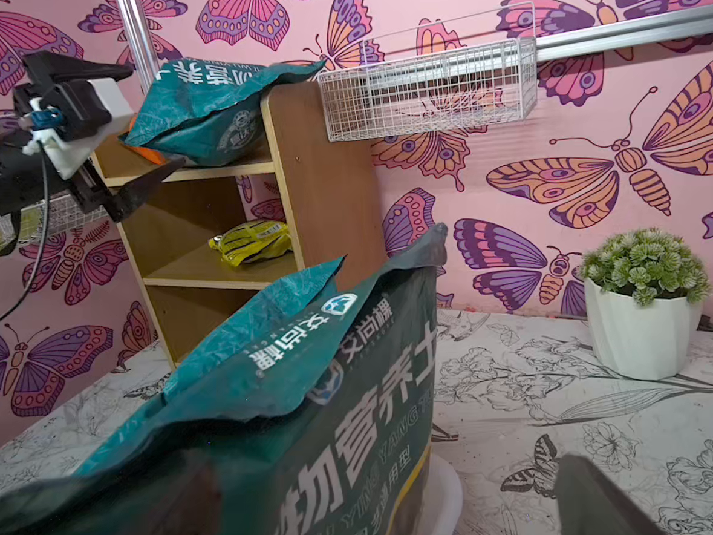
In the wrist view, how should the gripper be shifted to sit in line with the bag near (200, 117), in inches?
7.9 in left, 0.6 in up.

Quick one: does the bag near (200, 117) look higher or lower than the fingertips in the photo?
Higher.

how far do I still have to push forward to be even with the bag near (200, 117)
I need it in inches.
14.7 in.

